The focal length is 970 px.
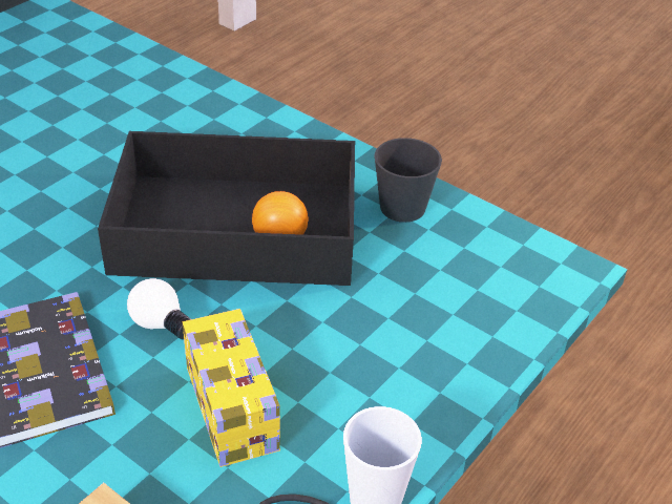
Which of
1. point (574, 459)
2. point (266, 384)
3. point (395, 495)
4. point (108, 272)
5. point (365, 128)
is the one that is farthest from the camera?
point (365, 128)

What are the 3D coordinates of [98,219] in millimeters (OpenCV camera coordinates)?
(-310, -42, 1258)

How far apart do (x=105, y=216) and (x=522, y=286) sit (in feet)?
1.683

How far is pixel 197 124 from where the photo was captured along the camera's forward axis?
4.684ft

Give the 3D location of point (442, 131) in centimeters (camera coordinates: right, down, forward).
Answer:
(29.5, -33.2, 267.2)

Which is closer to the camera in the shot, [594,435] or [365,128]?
[594,435]

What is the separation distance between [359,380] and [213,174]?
15.79 inches

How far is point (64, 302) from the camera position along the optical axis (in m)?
1.120

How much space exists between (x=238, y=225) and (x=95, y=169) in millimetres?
237

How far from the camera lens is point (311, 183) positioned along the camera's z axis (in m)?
1.325

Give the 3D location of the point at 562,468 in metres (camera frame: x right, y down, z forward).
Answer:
(0.432, 0.414, 1.845)

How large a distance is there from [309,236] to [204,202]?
0.217 m

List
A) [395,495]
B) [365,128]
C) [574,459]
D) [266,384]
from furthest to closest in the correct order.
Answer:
[365,128], [574,459], [266,384], [395,495]

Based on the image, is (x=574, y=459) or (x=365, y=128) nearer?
(x=574, y=459)

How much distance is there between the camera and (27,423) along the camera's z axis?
990 millimetres

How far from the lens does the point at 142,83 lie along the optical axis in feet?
4.938

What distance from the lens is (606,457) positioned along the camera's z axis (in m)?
1.868

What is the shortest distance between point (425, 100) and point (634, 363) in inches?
41.99

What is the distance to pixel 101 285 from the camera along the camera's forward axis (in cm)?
116.8

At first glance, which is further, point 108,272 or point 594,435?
point 594,435

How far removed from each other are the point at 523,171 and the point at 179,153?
1.438m

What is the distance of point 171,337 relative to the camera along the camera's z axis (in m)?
1.108

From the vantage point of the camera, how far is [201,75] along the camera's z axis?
153.0 cm
